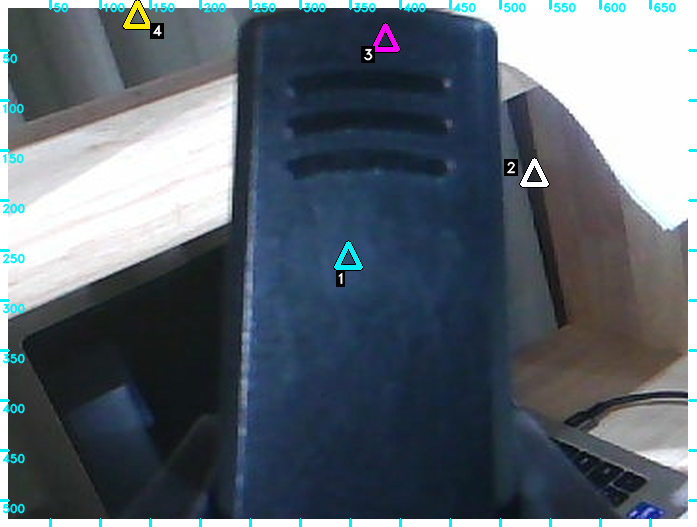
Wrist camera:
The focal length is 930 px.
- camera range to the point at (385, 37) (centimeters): 10
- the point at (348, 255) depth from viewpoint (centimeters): 10
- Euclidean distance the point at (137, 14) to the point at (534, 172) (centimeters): 39
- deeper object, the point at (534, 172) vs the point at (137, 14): point at (534, 172)
